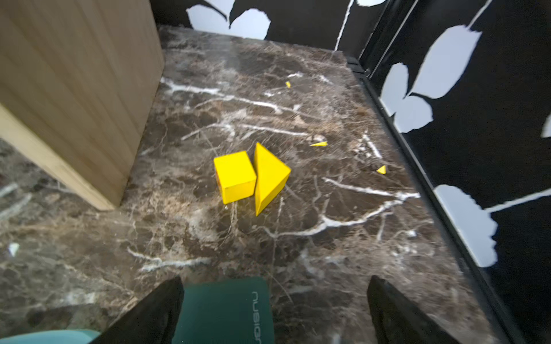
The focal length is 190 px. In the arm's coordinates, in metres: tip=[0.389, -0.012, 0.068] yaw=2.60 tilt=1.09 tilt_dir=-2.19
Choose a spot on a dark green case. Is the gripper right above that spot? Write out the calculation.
Dark green case: pixel (227, 310)
Where the gripper would land: (265, 294)
Error right in the picture ≈ -0.023 m
Error up in the picture ≈ -0.008 m
Picture right, in the arm's axes = (cos(yaw), sin(yaw)) = (cos(2.60), sin(2.60)) = (-0.857, 0.516)
Picture up, in the arm's axes = (-sin(yaw), cos(yaw)) = (-0.516, -0.857)
Move = error right · picture right + error up · picture up = -0.023 · (-0.857, 0.516) + (-0.008) · (-0.516, -0.857) = (0.024, -0.005) m
Goal = tip + move = (0.389, -0.012) + (0.024, -0.005) = (0.413, -0.017) m
Length of the move = √(0.024² + (-0.005)²) = 0.025 m
Lined up (within 0.02 m)? 0.025 ≥ 0.02, so no
